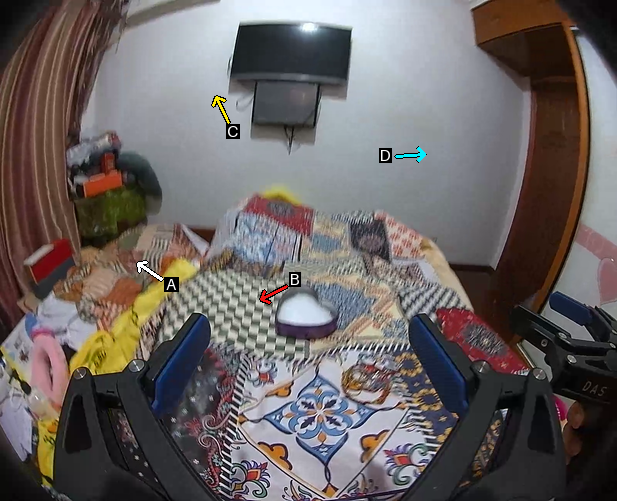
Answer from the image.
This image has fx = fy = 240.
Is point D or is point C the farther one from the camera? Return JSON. {"estimate": "point D"}
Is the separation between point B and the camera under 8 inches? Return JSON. {"estimate": false}
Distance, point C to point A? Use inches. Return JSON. {"estimate_in": 45.0}
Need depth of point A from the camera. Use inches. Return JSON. {"estimate_in": 31.5}
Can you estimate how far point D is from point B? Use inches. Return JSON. {"estimate_in": 61.7}
